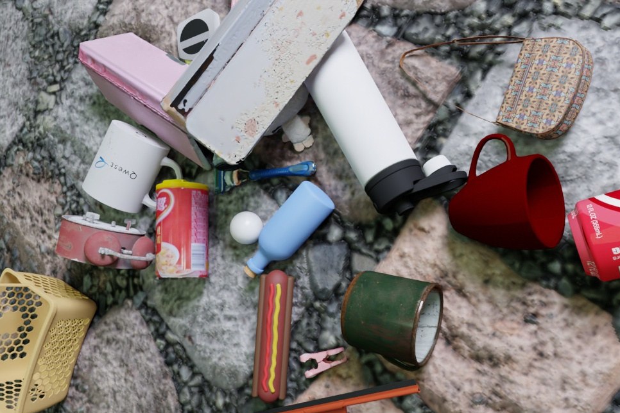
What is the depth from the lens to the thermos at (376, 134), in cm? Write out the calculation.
Edges: (334, 41), (458, 187)
Physical size across the view ≈ 20.8 cm
Size in the image = sqrt((458 - 334)^2 + (187 - 41)^2) = 192 px
Focal length ≈ 590 px
Depth = focal length * physical size / size in the image = 590 * 20.8 / 192 = 63.9 cm
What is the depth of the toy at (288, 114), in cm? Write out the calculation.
Edges: (303, 83), (262, 136)
Physical size across the view ≈ 8.0 cm
Size in the image = sqrt((303 - 262)^2 + (136 - 83)^2) = 67 px
Depth = focal length * physical size / size in the image = 590 * 8.0 / 67 = 70.4 cm
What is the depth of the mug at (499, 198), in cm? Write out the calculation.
Edges: (448, 204), (564, 204)
Physical size across the view ≈ 11.0 cm
Size in the image = 564 - 448 = 116 px
Depth = focal length * physical size / size in the image = 590 * 11.0 / 116 = 55.9 cm
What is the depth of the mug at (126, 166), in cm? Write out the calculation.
Edges: (102, 138), (182, 177)
Physical size across the view ≈ 11.9 cm
Size in the image = sqrt((182 - 102)^2 + (177 - 138)^2) = 89 px
Depth = focal length * physical size / size in the image = 590 * 11.9 / 89 = 78.9 cm
